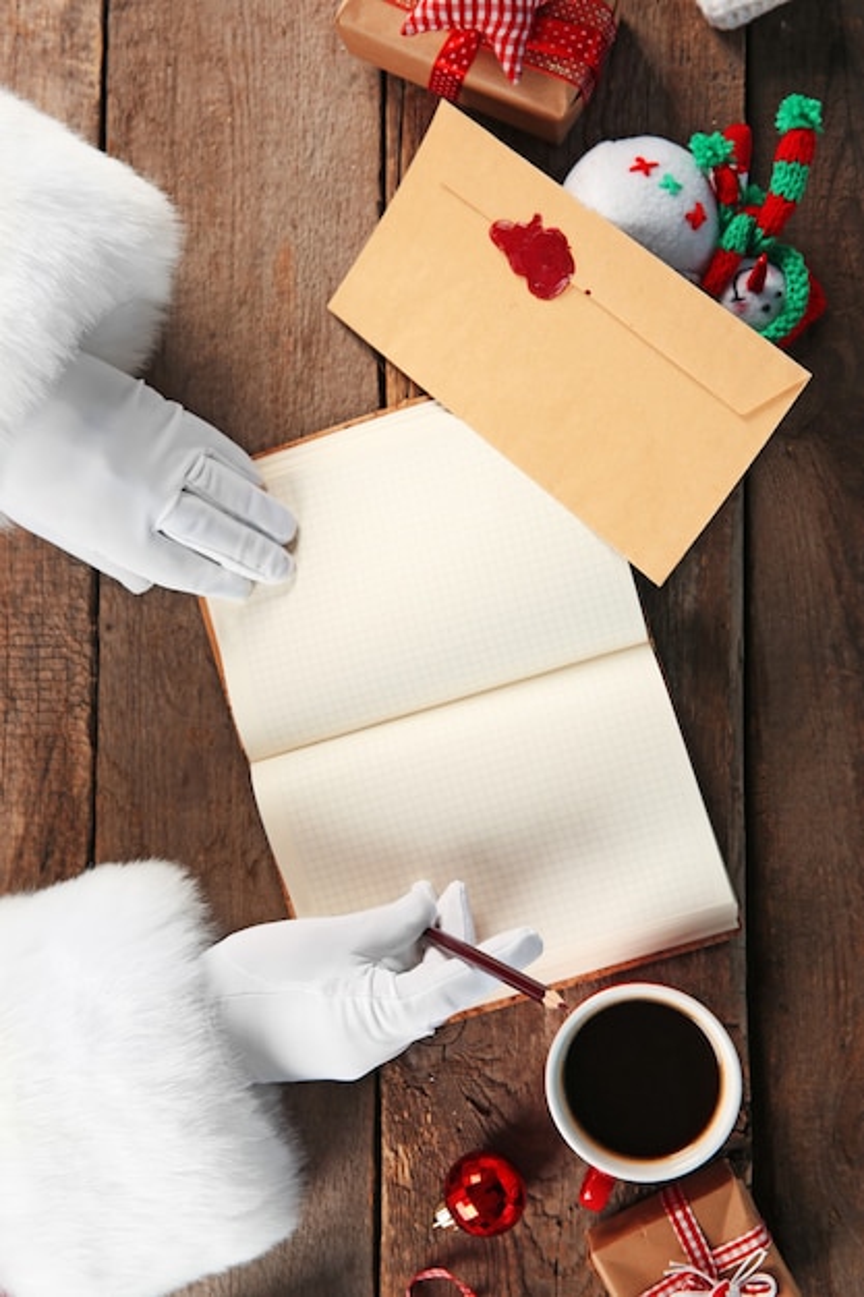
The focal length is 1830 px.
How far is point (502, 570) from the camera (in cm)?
87.8
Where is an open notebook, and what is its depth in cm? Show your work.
Position in the image: (467, 705)
Edges: (284, 448), (645, 958)
Size in the image = √((645 - 284)² + (958 - 448)²) = 625 px
Real size ≈ 30.1 cm
Depth = focal length · real size / size in the image = 1830 · 30.1 / 625 = 88.1 cm
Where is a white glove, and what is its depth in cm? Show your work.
Position in the image: (349, 987)
Edges: (220, 1016), (535, 937)
Size in the image = √((535 - 220)² + (1016 - 937)²) = 325 px
Real size ≈ 14.7 cm
Depth = focal length · real size / size in the image = 1830 · 14.7 / 325 = 82.8 cm
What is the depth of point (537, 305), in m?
0.876
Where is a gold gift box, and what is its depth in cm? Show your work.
Position in the image: (659, 1246)
Edges: (589, 1254), (761, 1219)
Size in the image = √((761 - 589)² + (1254 - 1219)²) = 176 px
Real size ≈ 8.2 cm
Depth = focal length · real size / size in the image = 1830 · 8.2 / 176 = 85.3 cm
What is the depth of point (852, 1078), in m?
0.888
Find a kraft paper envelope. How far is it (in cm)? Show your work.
Position in the image: (566, 357)
Edges: (392, 199), (732, 485)
Size in the image = √((732 - 392)² + (485 - 199)²) = 444 px
Real size ≈ 21.3 cm
Depth = focal length · real size / size in the image = 1830 · 21.3 / 444 = 87.8 cm
